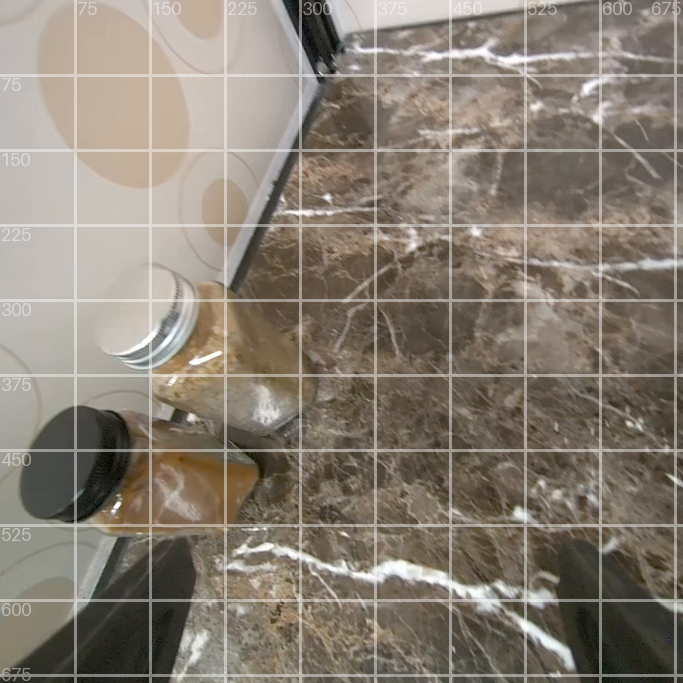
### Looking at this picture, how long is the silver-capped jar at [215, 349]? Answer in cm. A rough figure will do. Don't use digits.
twelve centimetres

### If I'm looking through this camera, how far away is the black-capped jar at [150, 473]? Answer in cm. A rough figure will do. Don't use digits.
seventeen centimetres

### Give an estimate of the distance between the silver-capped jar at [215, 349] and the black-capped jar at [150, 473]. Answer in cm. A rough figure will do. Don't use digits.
six centimetres

